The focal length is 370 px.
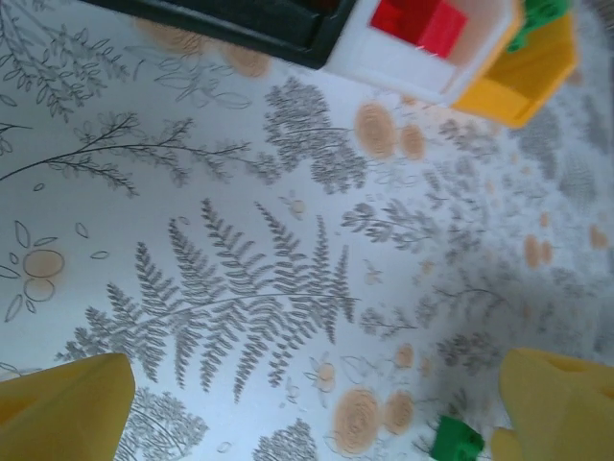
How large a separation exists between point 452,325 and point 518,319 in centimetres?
12.1

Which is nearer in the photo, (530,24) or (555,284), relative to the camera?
(530,24)

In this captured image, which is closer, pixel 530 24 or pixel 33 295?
pixel 33 295

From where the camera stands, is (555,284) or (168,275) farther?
(555,284)

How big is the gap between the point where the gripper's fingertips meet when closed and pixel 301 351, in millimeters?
125

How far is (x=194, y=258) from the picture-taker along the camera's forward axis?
0.180 meters

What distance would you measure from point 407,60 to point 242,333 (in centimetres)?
18.6

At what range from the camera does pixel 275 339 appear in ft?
0.670

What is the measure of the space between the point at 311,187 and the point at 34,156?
0.448 feet

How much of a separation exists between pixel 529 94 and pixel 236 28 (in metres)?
0.283

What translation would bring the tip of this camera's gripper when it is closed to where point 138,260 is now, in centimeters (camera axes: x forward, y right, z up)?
(7.1, -7.8, 2.1)

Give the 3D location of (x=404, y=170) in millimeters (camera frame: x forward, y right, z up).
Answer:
(284, 71, 46)

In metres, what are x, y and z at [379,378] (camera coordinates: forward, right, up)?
(0.250, 0.046, -0.099)

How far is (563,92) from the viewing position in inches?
20.18

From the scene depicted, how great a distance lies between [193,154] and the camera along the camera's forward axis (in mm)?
184

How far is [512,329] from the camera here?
37.0cm

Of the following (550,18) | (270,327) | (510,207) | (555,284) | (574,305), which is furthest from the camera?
(574,305)

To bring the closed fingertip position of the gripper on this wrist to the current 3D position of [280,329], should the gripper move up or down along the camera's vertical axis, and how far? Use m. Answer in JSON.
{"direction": "down", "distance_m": 0.020}

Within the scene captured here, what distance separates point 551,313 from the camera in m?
0.430

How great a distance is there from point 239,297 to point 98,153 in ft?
0.305

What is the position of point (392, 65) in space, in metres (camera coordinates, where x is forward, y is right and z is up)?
(0.223, 0.050, 0.099)

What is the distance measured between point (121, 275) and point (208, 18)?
0.382 ft

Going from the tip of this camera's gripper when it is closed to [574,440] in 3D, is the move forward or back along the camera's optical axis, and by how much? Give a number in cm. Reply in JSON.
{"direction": "back", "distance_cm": 2.4}

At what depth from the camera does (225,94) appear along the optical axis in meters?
0.197

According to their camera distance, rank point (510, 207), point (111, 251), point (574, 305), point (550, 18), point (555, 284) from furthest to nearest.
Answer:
point (574, 305)
point (555, 284)
point (510, 207)
point (550, 18)
point (111, 251)

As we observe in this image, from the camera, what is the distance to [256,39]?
0.578 feet

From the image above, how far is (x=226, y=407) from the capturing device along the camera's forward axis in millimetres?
184
